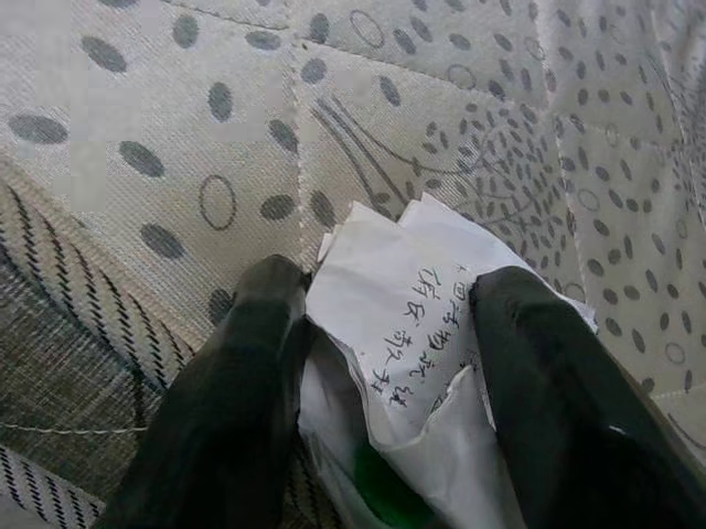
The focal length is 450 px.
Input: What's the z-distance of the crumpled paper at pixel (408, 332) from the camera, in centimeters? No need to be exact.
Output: Around 9 centimeters.
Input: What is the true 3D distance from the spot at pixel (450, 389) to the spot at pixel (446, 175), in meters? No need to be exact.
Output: Around 0.06 meters.
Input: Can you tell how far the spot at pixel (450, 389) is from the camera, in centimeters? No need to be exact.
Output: Around 9 centimeters.
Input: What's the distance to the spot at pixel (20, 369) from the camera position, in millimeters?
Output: Around 71 millimeters.
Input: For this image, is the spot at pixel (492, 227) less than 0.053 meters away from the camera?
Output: No.
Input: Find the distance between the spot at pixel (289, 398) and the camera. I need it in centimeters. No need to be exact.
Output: Around 8 centimeters.
